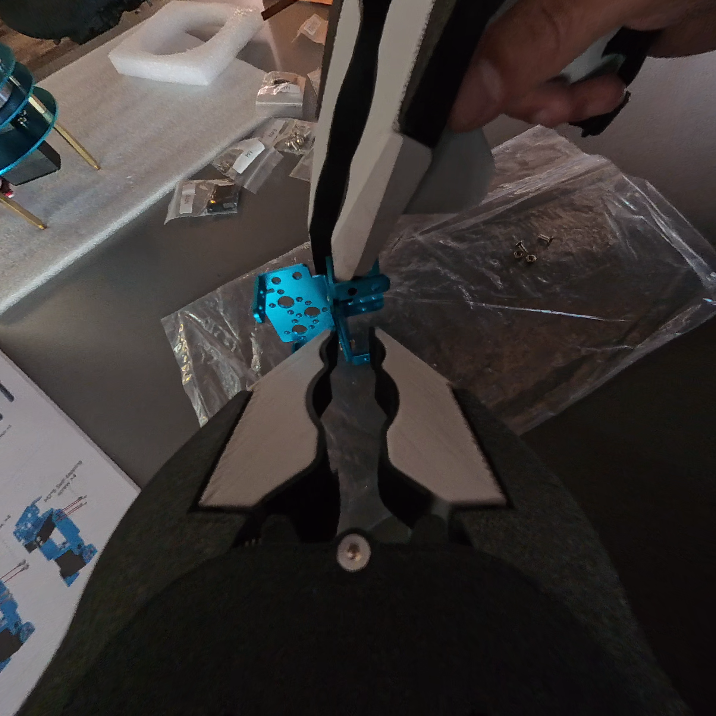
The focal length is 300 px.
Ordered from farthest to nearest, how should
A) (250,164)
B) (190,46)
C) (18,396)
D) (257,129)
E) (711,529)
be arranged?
(190,46), (257,129), (250,164), (18,396), (711,529)

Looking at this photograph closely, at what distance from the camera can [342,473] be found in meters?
0.15

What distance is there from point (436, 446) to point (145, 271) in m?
0.24

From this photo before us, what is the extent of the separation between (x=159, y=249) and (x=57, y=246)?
85 mm

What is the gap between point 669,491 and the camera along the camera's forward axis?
13.5cm

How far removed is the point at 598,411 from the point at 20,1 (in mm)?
2382

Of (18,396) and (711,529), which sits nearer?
(711,529)

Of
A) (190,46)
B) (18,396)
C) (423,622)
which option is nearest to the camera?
(423,622)

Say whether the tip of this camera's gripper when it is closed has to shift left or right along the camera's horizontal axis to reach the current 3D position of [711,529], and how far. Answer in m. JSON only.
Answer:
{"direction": "right", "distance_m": 0.151}

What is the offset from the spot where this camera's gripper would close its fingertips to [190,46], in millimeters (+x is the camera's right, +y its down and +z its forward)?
(-185, -329, 178)

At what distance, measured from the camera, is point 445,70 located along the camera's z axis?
0.08 metres

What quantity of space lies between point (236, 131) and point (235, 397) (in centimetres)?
28.1

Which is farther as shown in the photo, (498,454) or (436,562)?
(498,454)

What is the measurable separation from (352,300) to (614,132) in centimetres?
24.7

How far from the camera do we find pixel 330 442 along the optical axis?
0.529 ft

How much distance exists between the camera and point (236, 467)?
0.230 ft

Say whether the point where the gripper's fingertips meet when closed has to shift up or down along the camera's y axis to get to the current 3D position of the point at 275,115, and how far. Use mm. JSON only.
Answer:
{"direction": "up", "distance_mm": 204}

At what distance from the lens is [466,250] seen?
7.68 inches

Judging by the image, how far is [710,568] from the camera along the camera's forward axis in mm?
124

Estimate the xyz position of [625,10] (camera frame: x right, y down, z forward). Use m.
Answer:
(0.076, -0.099, 0.086)

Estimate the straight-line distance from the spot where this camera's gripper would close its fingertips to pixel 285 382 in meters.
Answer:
0.06

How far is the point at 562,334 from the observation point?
168mm

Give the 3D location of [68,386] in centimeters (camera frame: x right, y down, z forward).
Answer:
(-18.6, 1.8, 19.3)

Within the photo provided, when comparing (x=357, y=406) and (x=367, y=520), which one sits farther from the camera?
(x=357, y=406)

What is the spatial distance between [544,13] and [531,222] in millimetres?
130

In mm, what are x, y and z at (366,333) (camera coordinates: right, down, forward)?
(5, -15, 182)

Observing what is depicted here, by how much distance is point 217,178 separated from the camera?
0.825 ft
